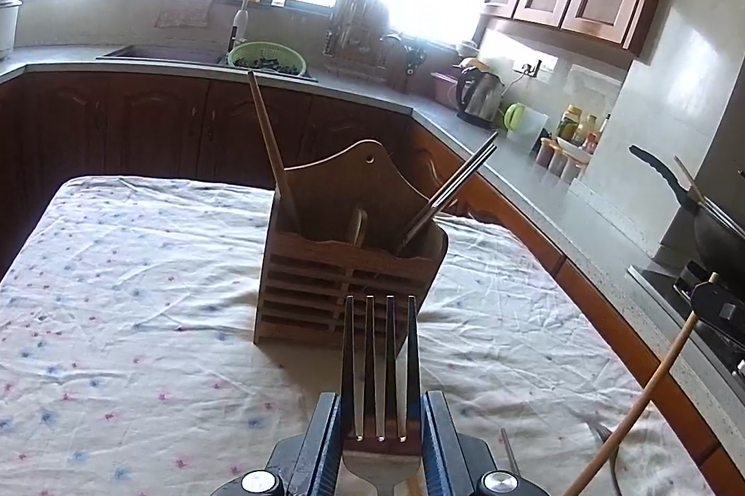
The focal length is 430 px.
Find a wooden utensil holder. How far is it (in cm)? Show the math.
Location: (307, 274)
Edge pixels: (267, 236), (443, 257)
Size in the image = √((443 - 267)² + (257 - 236)²) = 177 px
Real size ≈ 14.4 cm
Distance from the camera = focal length · real size / size in the image = 430 · 14.4 / 177 = 35.0 cm
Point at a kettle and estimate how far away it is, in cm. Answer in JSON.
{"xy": [479, 91], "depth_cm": 148.0}
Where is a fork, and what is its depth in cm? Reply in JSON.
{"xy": [388, 460], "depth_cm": 11.6}
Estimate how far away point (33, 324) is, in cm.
29.4
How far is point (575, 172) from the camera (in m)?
1.160
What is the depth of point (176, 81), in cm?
113.1
